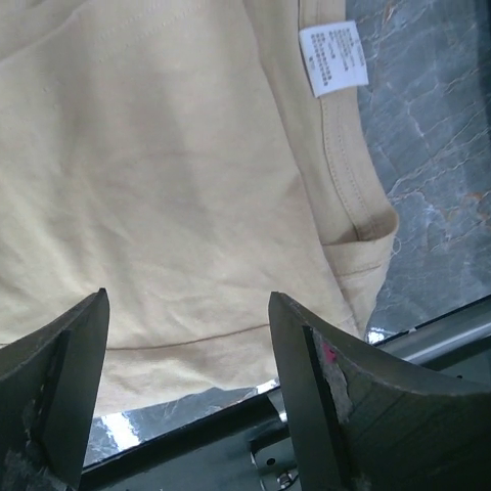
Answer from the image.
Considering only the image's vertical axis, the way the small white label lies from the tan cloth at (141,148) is up.
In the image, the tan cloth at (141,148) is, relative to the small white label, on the left.
